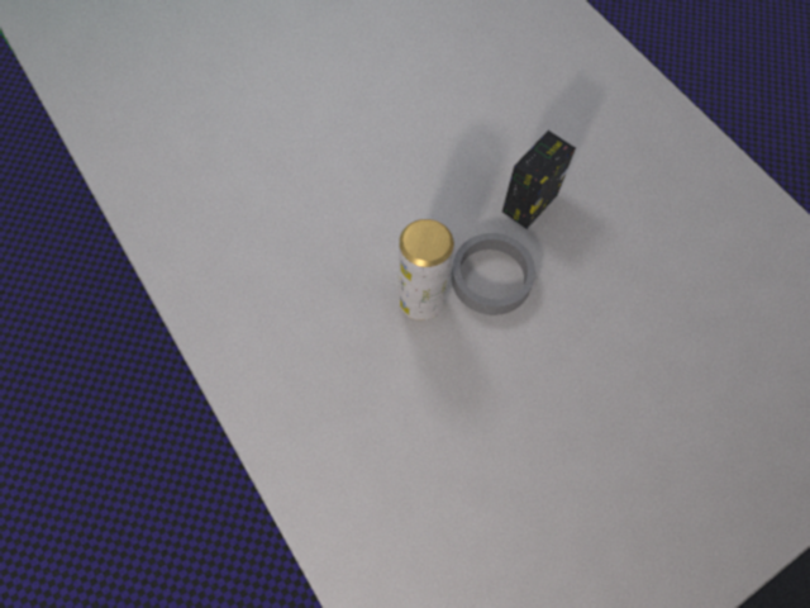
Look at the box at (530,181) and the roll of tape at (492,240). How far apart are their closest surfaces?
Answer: 1.3in
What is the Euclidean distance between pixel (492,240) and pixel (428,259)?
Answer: 6.4in
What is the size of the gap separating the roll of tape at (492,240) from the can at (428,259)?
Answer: 0.5in
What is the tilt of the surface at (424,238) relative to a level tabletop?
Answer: 0°
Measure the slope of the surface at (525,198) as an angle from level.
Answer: 90°
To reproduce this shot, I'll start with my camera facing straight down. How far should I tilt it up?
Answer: 25°
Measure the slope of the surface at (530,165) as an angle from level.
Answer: 0°
